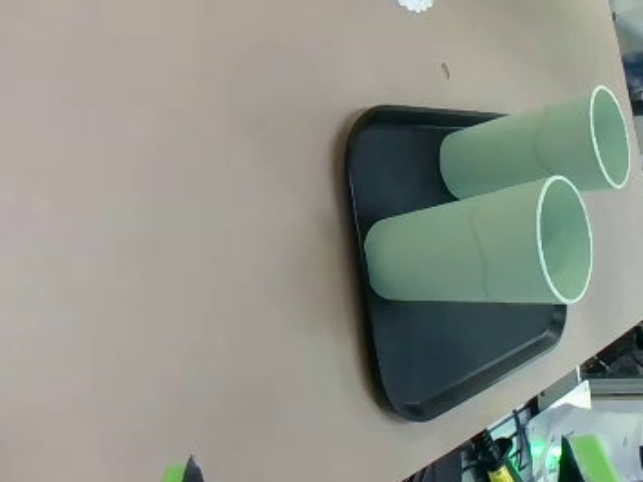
Find the depth of the pale mint-green plastic tumbler at (513, 243). (in centimeters) No need to be exact. Answer in JSON. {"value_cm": 41}
Would a 3.1 centimeters slot accommodate the pale mint-green plastic tumbler at (513, 243) widthwise? Answer in JSON. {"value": false}
How long is the pale mint-green plastic tumbler at (513, 243) please, in centimeters? No need to be exact. Answer in JSON. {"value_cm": 17}
Measure how far the tray at (433, 352) and the pale mint-green plastic tumbler at (513, 243) are from each other. (in centimeters) No need to be exact. Answer in JSON. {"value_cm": 19}
Range to the tray, in centimeters? No need to be exact. Answer in JSON. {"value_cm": 57}
